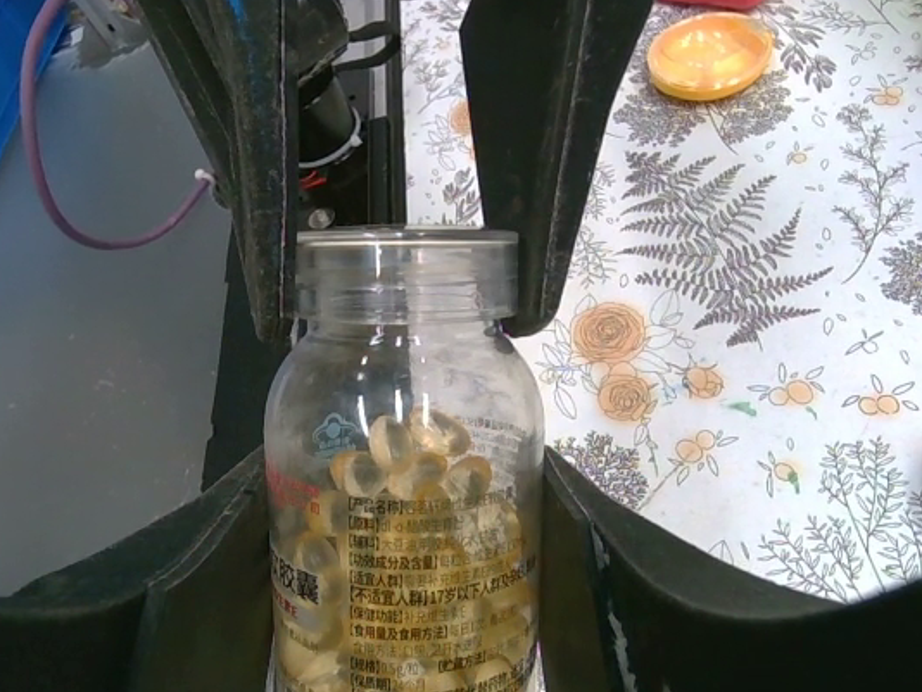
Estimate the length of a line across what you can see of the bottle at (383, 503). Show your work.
True span ≈ 4.5 cm
Edge pixels: (270, 503), (539, 503)
Span in pixels = 539 - 270 = 269 px
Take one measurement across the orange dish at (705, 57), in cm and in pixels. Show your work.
True span ≈ 7.4 cm
Edge pixels: (648, 56), (770, 56)
Span in pixels = 770 - 648 = 122 px
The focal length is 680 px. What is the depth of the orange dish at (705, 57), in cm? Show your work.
Distance from the camera = focal length * true span / span in pixels = 680 * 7.4 / 122 = 41.2 cm
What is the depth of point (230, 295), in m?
0.476
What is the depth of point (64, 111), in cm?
68.4
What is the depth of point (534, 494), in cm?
11.5
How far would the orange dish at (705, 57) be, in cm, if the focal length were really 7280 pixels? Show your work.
Distance from the camera = focal length * true span / span in pixels = 7280 * 7.4 / 122 = 441.6 cm
